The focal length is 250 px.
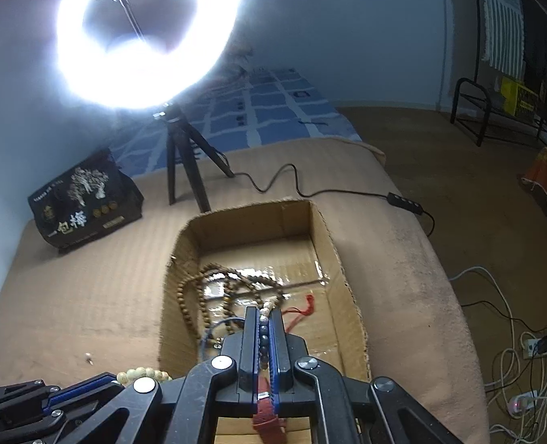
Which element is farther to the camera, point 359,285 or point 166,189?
point 166,189

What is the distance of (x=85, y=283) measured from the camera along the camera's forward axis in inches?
13.14

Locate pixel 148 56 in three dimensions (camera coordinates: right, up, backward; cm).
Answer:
(-15.4, 22.2, -23.9)

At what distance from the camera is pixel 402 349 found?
0.217 meters

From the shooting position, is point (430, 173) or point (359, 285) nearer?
point (359, 285)

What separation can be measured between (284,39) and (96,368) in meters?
1.692

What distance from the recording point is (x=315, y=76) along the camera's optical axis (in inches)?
55.98

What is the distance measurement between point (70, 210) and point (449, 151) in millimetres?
1595

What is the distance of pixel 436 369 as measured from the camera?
192 millimetres

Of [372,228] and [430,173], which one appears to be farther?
[430,173]

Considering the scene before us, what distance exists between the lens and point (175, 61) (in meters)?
0.246

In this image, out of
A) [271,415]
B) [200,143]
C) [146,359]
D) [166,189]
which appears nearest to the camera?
[271,415]

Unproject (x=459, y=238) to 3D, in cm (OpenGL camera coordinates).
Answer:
(65.9, -3.8, -69.5)

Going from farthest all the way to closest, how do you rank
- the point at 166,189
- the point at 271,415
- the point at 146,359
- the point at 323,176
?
the point at 166,189
the point at 323,176
the point at 146,359
the point at 271,415

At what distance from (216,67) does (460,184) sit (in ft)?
3.868

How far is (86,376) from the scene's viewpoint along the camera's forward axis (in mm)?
216

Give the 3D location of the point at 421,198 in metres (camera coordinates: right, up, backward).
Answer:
(0.582, 0.105, -0.853)

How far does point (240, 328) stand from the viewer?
256 mm

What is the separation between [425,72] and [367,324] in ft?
6.372

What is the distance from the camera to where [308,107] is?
0.744 m

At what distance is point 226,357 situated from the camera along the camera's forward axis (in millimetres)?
75

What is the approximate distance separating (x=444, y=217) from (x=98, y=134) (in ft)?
5.066

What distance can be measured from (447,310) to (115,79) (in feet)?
1.756
